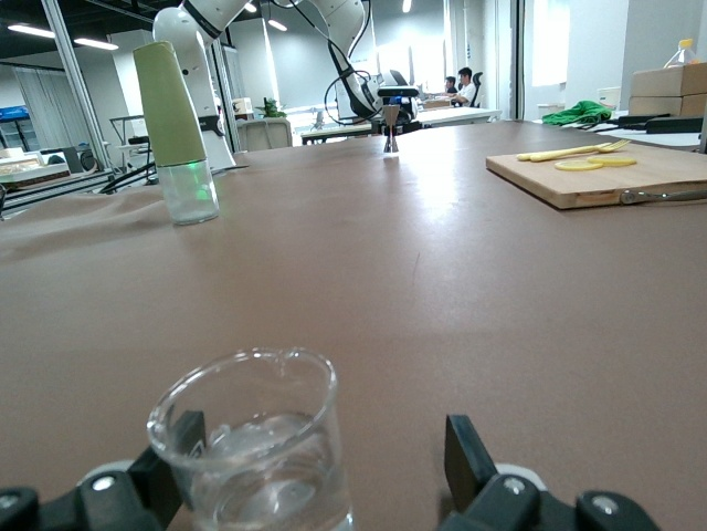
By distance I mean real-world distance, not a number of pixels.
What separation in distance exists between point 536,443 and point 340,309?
0.155 metres

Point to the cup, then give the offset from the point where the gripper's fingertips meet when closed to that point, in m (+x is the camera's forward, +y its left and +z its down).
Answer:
(253, 455), offset (-0.046, 0.018, -0.008)

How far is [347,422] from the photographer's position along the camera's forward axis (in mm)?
183

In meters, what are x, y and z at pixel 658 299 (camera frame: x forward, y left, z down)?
(0.250, -0.179, 0.019)

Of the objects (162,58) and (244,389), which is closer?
(244,389)

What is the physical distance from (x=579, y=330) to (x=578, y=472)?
101mm

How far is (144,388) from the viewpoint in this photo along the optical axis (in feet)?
0.735

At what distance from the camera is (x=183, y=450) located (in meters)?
0.132

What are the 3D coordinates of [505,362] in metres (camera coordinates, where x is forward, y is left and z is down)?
(0.210, -0.073, 0.047)

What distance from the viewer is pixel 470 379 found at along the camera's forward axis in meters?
0.201

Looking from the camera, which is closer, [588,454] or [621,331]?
[588,454]

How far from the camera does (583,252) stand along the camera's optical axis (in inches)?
13.01

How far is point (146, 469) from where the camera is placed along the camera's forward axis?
0.113 meters

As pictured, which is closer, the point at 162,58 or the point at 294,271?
the point at 294,271

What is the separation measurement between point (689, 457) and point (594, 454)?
3.0 centimetres

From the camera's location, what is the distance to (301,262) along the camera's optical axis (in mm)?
388

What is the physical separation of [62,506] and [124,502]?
19 mm

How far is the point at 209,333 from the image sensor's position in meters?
0.277
